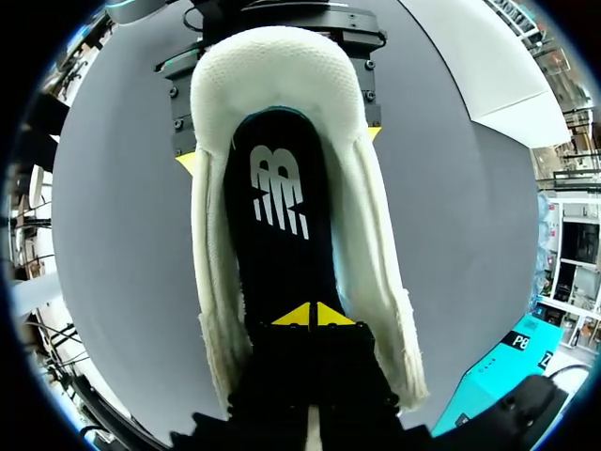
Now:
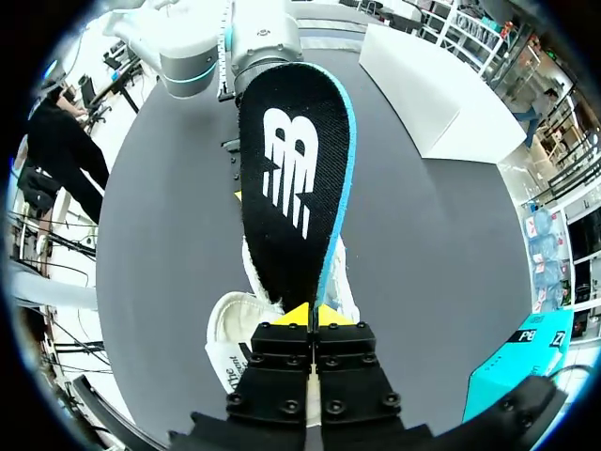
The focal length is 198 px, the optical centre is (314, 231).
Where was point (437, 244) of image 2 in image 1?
[475, 241]
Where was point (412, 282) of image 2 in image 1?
[442, 289]
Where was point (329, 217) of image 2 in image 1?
moved
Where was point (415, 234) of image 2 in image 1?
[457, 226]
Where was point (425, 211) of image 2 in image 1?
[471, 195]
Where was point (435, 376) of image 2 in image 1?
[436, 379]
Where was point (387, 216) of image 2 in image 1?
[430, 197]
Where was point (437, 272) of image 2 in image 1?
[468, 276]
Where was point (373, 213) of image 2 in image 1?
[413, 191]
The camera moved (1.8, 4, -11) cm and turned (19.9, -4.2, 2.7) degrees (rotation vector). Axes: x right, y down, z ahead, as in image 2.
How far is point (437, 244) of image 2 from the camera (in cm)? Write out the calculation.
Match in image 1: (475, 241)
Lens distortion: too large to triangulate
Depth ≈ 26.1 cm
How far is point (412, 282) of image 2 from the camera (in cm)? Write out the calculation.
Match in image 1: (442, 289)
Lens distortion: too large to triangulate
Depth ≈ 24.2 cm
